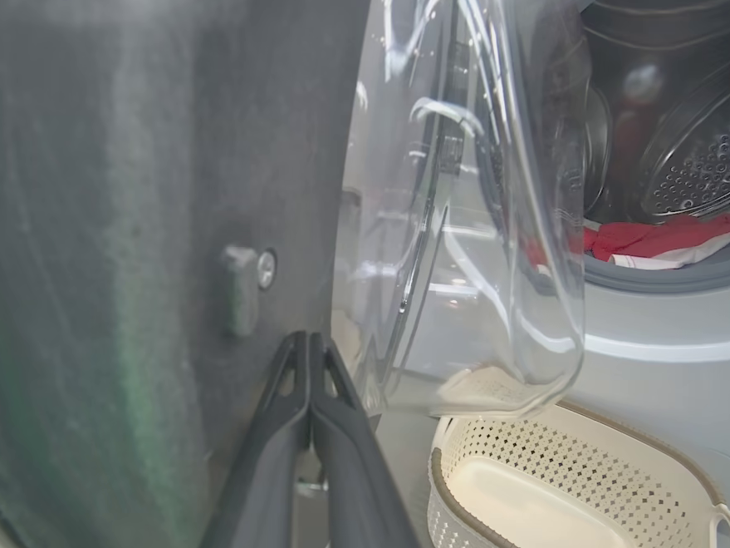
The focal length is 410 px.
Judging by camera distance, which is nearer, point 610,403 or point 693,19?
point 693,19

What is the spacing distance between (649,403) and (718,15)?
1.349 ft

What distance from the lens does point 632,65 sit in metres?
0.449

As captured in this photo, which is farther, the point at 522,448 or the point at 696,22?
the point at 522,448

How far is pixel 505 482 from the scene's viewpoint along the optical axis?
0.575 metres

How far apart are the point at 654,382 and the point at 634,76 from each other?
341 mm

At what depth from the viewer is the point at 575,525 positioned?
0.538m

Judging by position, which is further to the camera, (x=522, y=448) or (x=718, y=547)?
(x=522, y=448)

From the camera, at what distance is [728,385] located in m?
0.484

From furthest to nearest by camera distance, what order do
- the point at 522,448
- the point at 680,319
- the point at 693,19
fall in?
the point at 522,448, the point at 680,319, the point at 693,19

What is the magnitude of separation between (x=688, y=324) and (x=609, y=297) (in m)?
0.079

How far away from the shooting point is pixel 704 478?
0.489 meters

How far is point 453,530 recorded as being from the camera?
47.1 centimetres

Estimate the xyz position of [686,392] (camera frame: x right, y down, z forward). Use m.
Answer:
(0.370, 0.137, 0.506)

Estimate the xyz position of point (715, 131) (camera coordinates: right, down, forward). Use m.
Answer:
(0.347, -0.141, 0.451)

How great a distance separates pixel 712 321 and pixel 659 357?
0.063 meters

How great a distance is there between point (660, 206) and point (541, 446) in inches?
13.50

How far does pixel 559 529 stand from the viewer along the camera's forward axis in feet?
1.740

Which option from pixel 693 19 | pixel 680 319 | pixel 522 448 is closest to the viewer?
pixel 693 19

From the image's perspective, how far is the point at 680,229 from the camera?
0.486 metres

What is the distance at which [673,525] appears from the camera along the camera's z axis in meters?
0.512

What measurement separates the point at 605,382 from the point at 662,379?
5.7 centimetres

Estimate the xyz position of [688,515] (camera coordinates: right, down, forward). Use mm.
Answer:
(379, 284, 499)
